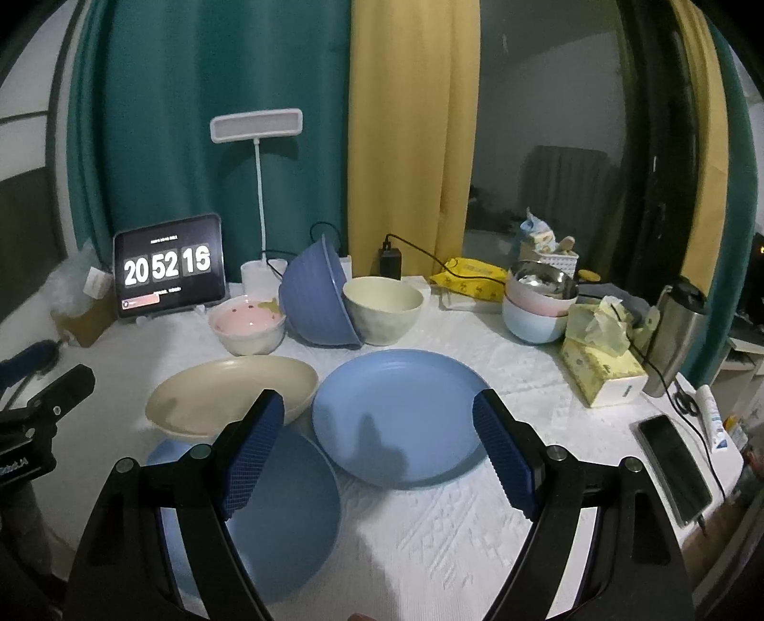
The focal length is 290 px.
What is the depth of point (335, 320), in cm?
34.4
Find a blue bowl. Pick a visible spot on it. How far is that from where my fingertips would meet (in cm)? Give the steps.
Where the fingertips would meet: pixel (380, 393), depth ~ 12.9 cm
Blue bowl: pixel (314, 277), depth ~ 33.8 cm
Ahead = object depth - fingertip depth = 33.8 - 12.9 = 20.9 cm
Right of the fingertips ~ -7.6 cm
Down from the fingertips ~ -7.7 cm
Straight-line distance = sqrt(ahead**2 + right**2 + down**2) = sqrt(20.9**2 + (-7.6)**2 + (-7.7)**2) = 23.5 cm
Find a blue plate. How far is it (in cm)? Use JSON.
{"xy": [394, 412], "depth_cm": 30.5}
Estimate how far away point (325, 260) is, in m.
0.335
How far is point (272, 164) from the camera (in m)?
0.457
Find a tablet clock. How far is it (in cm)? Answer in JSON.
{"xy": [168, 266], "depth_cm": 45.5}
